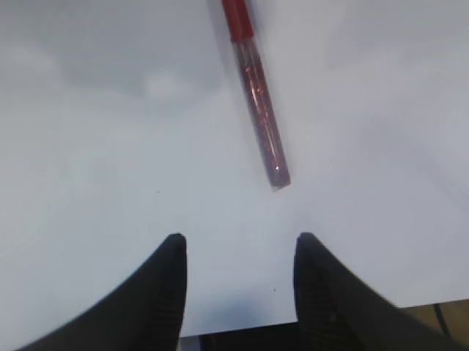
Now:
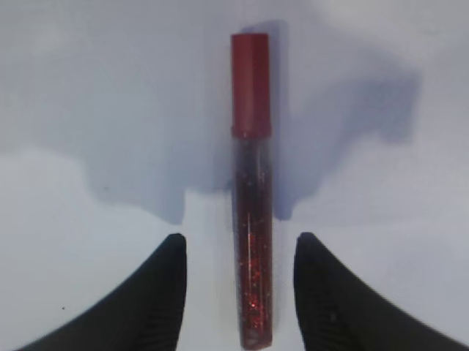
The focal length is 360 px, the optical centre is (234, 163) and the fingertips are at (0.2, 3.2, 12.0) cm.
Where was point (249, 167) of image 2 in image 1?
[246, 59]
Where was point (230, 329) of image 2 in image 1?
[262, 179]
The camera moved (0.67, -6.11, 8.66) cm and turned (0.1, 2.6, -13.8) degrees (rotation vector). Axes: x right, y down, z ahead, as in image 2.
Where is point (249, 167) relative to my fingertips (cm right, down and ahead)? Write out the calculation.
Same point in image 1: (246, 59)
Lens distortion: small
With the camera's turn undone = (246, 59) rotated by (-0.1, -2.6, 13.8) degrees = (254, 64)
Parallax in y = 64 - 167 = -103 px
Pixels from centre = 64 - 163 = -99 px
Depth = (focal length × move down - pixels from centre × move ahead) / parallax = (360 × (-6.11) - (-99) × 8.66) / (-103) = (-2199.6 - (-857.34)) / (-103) = -1342.26 / (-103) = 13.0 cm
Right of the camera = (x - centre x) × depth / focal length = (249 - 234) × 13.0 / 360 = 0.5 cm
Down from the camera = (y - centre y) × depth / focal length = (167 - 163) × 13.0 / 360 = 0.1 cm
Offset = (right, down, depth) - fingertips = (0.5, 0.1, 13.0) - (0.2, 3.2, 12.0) = (0.3, -3.1, 1.0) cm
Between the fingers? no
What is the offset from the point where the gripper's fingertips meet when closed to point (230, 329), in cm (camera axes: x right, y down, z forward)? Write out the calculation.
Same point in image 1: (262, 179)
Lens distortion: small
With the camera's turn undone = (262, 179) rotated by (-0.1, -2.6, 13.8) degrees = (241, 184)
Parallax in y = 184 - 329 = -145 px
Pixels from centre = 184 - 163 = 21 px
Depth = (focal length × move down - pixels from centre × move ahead) / parallax = (360 × (-6.11) - 21 × 8.66) / (-145) = (-2199.6 - 181.86) / (-145) = -2381.46 / (-145) = 16.4 cm
Right of the camera = (x - centre x) × depth / focal length = (230 - 234) × 16.4 / 360 = -0.2 cm
Down from the camera = (y - centre y) × depth / focal length = (329 - 163) × 16.4 / 360 = 7.6 cm
Offset = (right, down, depth) - fingertips = (-0.2, 7.6, 16.4) - (0.2, 3.2, 12.0) = (-0.4, 4.4, 4.4) cm
Between the fingers? no
